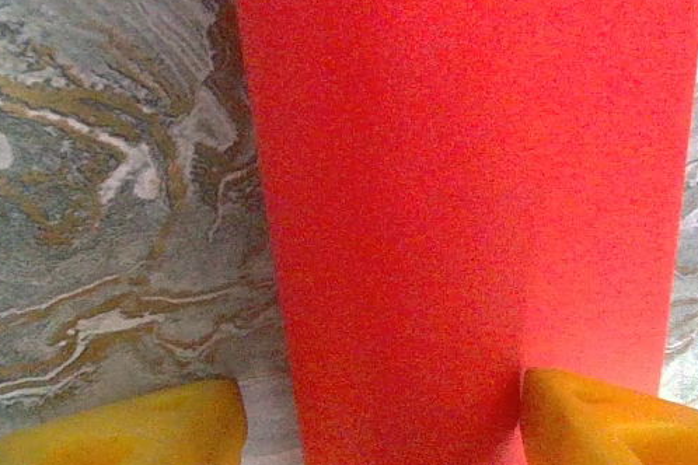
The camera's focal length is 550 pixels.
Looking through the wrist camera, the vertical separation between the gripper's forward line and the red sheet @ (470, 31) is 59 mm up.
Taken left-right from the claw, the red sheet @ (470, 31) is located 14 mm to the right.
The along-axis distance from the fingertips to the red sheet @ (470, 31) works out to 14 mm.
